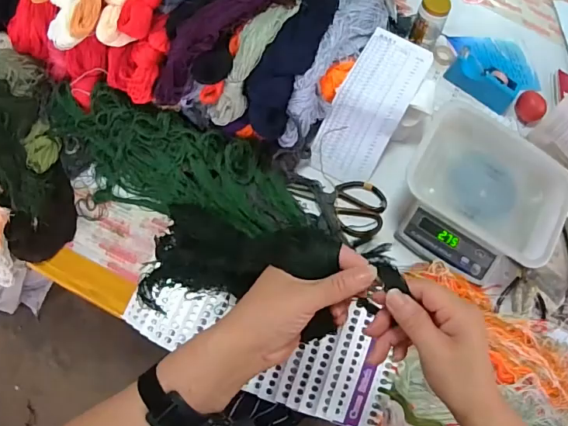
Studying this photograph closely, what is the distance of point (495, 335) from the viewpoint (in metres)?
0.743

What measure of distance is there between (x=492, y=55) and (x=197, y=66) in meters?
0.682

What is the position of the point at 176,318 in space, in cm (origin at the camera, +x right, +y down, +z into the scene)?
(-17.5, 16.8, 74.7)

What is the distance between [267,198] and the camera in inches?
32.58

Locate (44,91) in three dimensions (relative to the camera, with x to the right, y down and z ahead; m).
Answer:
(-0.450, -0.232, 0.799)

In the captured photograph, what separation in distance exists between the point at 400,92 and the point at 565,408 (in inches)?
25.91

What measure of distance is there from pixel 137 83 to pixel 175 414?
580mm

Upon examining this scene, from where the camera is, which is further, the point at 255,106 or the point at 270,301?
the point at 255,106

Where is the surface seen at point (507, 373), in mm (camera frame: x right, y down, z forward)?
(387, 275, 732)

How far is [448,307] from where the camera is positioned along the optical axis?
33.5cm

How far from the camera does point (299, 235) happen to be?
389 millimetres

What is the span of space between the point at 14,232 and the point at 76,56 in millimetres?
331

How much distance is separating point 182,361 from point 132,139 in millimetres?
557

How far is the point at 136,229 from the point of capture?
2.701 ft

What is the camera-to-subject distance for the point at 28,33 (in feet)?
2.380

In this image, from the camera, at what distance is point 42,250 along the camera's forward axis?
781 millimetres

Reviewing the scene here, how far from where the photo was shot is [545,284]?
813mm

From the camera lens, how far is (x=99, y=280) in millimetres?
786

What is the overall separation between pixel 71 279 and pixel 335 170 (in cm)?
51.5
